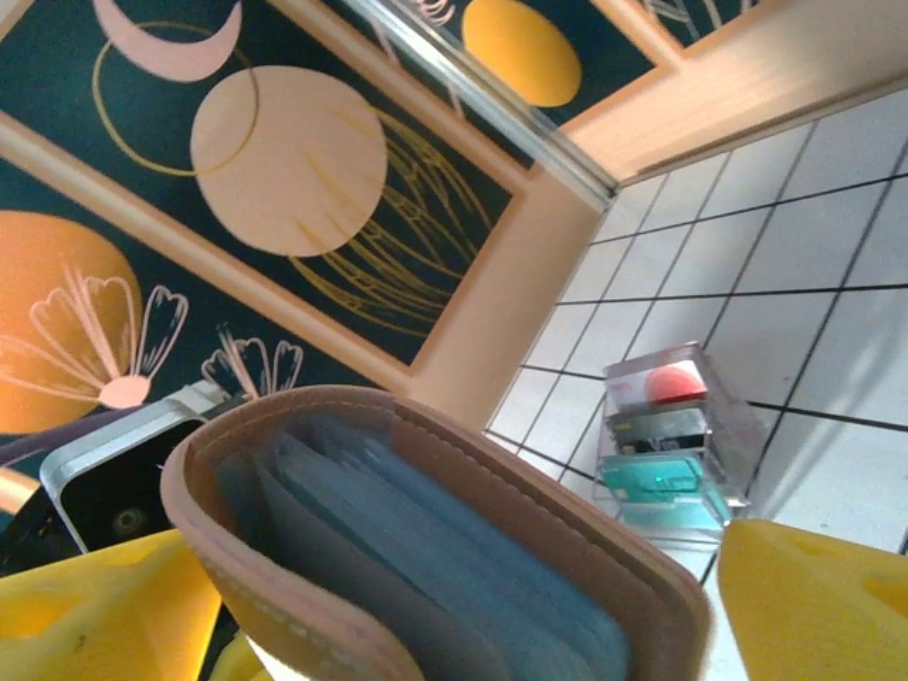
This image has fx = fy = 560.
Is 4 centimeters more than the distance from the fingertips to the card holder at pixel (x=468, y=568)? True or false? true
